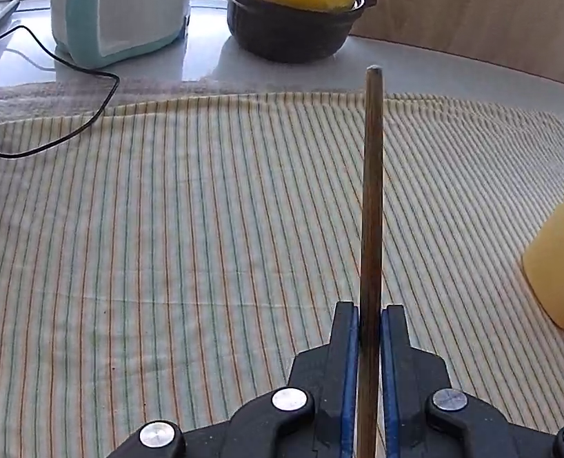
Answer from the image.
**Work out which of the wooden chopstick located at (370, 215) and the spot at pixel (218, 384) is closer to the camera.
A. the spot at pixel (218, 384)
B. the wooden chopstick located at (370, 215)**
B

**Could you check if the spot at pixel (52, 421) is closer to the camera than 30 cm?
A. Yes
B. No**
A

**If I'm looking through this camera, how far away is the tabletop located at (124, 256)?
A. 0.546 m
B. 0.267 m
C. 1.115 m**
B

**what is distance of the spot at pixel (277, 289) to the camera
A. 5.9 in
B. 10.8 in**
B

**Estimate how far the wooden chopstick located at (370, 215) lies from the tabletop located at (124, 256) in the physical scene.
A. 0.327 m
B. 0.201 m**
B

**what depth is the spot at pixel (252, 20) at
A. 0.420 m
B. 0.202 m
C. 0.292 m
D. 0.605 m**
A

